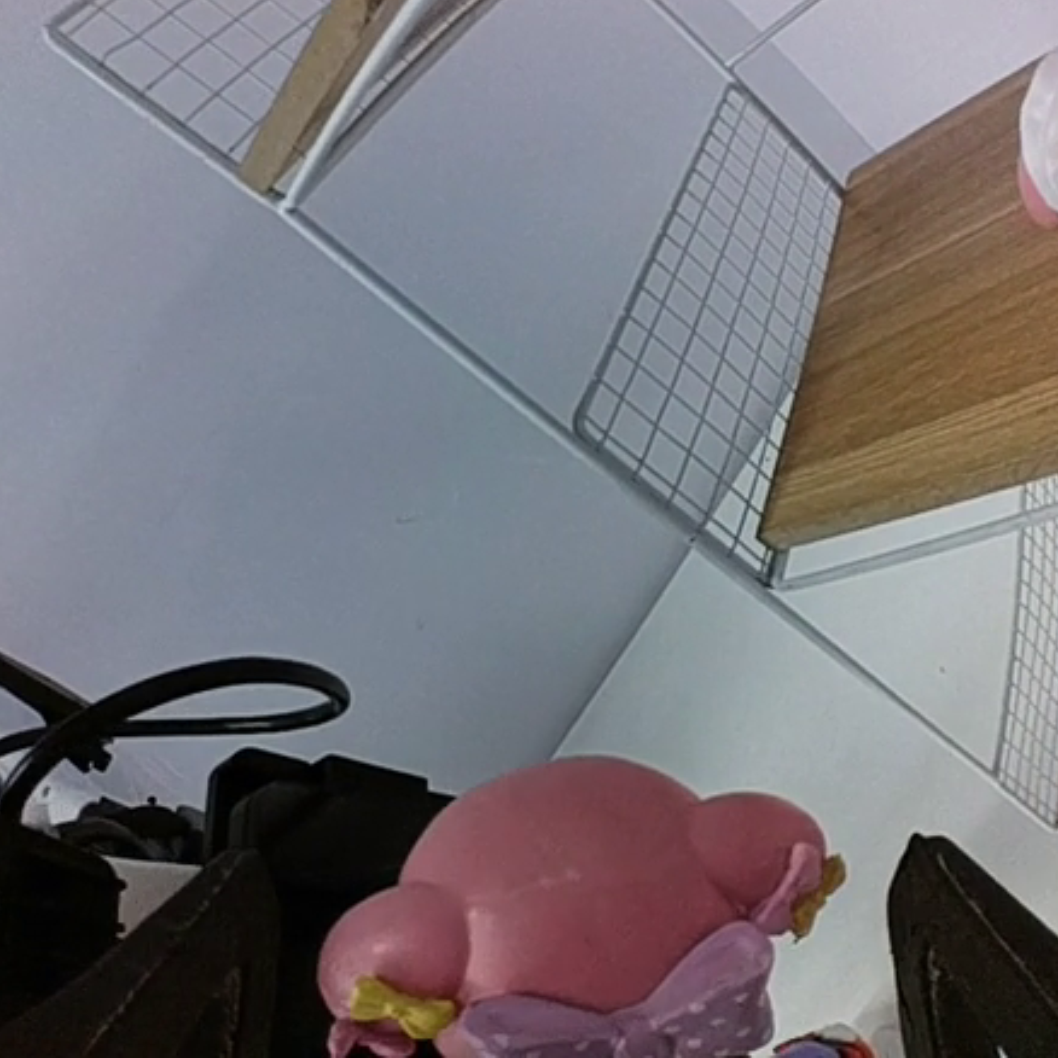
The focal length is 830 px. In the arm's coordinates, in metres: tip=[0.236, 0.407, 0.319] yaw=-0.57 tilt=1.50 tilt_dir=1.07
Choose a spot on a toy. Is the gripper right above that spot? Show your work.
Toy: at (583, 907)
Going straight down, the gripper lands at: (579, 903)
Offset right in the picture ≈ 0.016 m
Offset up in the picture ≈ -0.012 m
Picture right, in the arm's axes = (cos(yaw), sin(yaw)) = (cos(-0.57), sin(-0.57)) = (0.842, -0.540)
Picture up, in the arm's axes = (-sin(yaw), cos(yaw)) = (0.540, 0.842)
Move = offset right × picture right + offset up × picture up = 0.016 × (0.842, -0.540) + (-0.012) × (0.540, 0.842) = (0.007, -0.019) m
Target = tip + move = (0.236, 0.407) + (0.007, -0.019) = (0.243, 0.388) m
Distance to move = √(0.007² + (-0.019)²) = 0.02025 m
Lined up (within 0.02 m)? 0.02025 ≥ 0.02, so no
